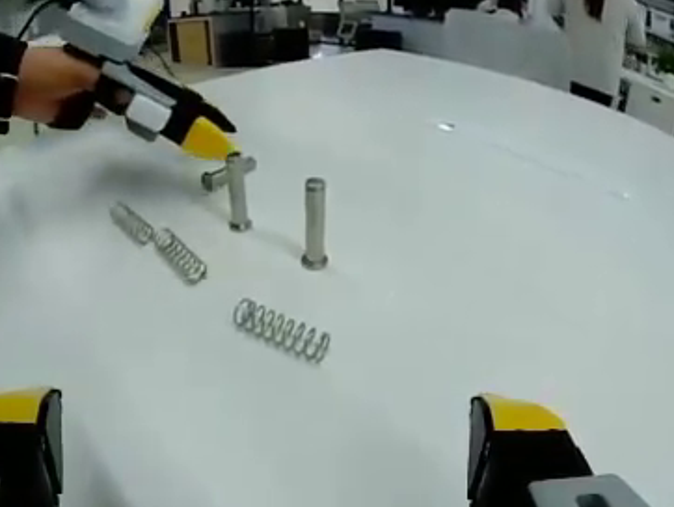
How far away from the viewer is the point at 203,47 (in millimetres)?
4056

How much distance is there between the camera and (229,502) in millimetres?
130

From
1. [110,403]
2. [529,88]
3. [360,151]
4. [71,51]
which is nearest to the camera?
[110,403]

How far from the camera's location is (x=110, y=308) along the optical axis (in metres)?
0.207

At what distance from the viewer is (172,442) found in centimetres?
14.7

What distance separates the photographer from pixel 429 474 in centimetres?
14.6

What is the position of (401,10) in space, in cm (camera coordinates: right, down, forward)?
(97.1, -306.0, 435.7)

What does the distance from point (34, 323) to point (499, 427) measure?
0.810 ft

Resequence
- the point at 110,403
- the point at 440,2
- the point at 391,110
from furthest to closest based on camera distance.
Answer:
the point at 440,2 > the point at 391,110 > the point at 110,403

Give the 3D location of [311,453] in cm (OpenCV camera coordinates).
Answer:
(-0.7, 8.4, 15.2)

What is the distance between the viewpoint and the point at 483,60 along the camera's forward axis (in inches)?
45.66

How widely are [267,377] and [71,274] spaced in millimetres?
162

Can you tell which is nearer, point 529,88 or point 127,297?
point 127,297

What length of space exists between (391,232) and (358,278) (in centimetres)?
6.1

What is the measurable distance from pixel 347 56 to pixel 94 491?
1.070 metres

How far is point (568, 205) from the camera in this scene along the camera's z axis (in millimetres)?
340

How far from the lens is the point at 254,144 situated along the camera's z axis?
0.422m

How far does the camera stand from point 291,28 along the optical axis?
13.403 ft

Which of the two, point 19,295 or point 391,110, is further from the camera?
point 391,110

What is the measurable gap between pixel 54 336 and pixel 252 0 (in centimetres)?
492.1

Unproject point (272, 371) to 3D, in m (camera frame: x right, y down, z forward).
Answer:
(-0.030, 0.058, 0.186)

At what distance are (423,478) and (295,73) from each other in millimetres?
787

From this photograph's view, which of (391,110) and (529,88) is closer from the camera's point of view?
(391,110)
